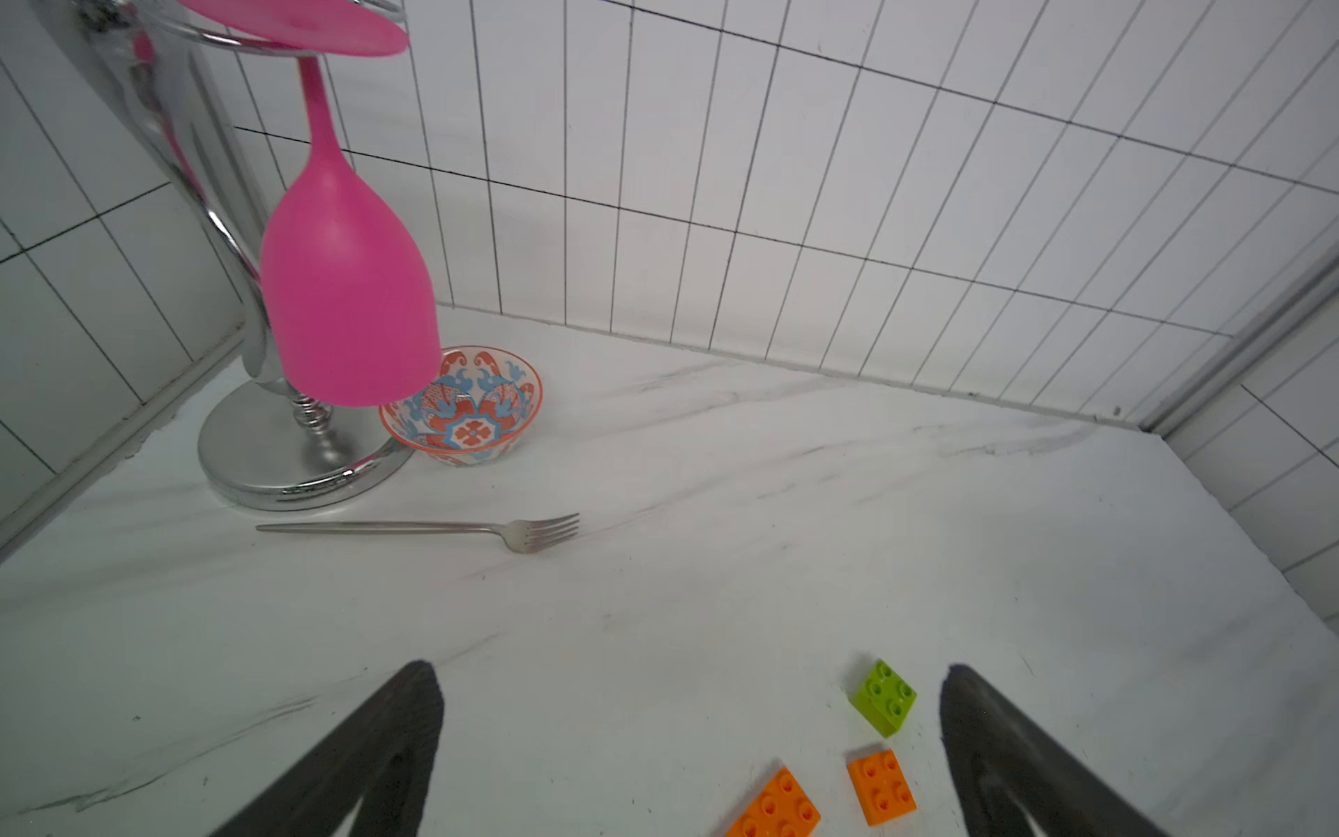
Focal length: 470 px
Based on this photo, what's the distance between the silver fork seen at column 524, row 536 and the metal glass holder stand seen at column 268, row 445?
Straight line: 21 centimetres.
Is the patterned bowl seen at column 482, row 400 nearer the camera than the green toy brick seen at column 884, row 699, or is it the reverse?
That would be the green toy brick.
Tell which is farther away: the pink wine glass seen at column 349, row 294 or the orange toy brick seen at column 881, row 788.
It's the orange toy brick.
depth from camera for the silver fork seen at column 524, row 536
It's roughly 36 centimetres from the lens.
